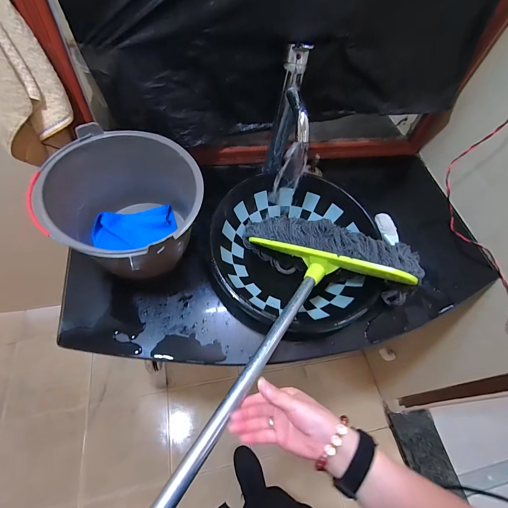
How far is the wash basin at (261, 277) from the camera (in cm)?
68.9
